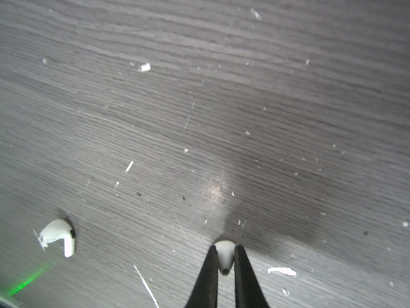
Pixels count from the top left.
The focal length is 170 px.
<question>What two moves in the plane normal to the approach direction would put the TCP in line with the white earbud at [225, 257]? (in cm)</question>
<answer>right by 0.0 and down by 0.3</answer>
